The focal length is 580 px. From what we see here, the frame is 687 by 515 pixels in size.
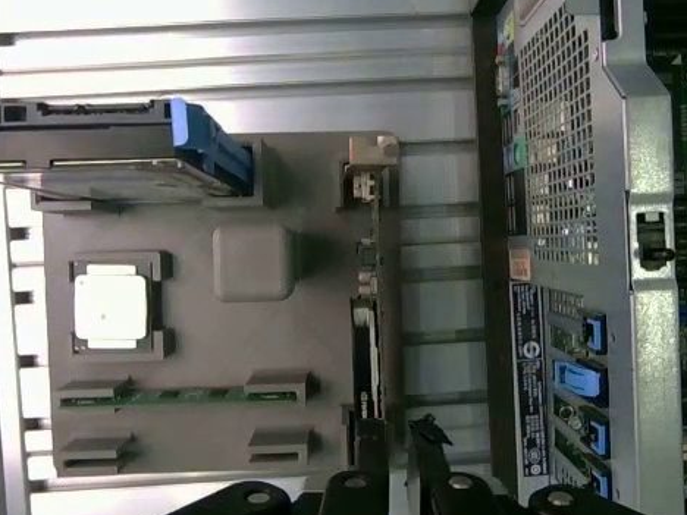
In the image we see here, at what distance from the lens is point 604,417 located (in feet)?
0.72

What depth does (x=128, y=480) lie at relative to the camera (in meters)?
0.37

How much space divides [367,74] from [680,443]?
267 mm

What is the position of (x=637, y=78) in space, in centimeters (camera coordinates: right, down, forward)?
(10.4, -6.3, 19.9)

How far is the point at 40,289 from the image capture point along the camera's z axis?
14.53 inches

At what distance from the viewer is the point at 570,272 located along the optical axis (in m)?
0.25

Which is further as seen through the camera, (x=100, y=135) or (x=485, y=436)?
(x=485, y=436)

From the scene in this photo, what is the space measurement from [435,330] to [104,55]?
270 mm

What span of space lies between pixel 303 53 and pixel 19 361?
264 mm

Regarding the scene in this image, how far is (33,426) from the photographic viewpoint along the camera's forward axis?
0.37 metres

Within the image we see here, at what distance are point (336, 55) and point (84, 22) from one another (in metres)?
0.16

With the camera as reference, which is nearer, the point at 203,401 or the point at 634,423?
the point at 634,423

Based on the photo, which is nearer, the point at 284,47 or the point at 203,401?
the point at 203,401

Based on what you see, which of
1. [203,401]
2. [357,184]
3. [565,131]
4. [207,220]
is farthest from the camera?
[207,220]

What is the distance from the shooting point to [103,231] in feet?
1.18

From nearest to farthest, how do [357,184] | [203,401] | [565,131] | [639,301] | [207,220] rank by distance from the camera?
[639,301] < [565,131] < [357,184] < [203,401] < [207,220]

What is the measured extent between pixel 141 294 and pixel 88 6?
18.4 cm

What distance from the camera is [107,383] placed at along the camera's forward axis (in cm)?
34.9

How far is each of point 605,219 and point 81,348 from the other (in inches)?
11.66

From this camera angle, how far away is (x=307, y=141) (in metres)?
0.36

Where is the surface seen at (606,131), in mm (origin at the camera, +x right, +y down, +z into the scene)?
(95, -46, 204)

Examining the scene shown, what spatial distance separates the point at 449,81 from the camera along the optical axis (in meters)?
0.36

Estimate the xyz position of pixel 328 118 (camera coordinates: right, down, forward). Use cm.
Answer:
(-0.9, -8.7, 36.3)
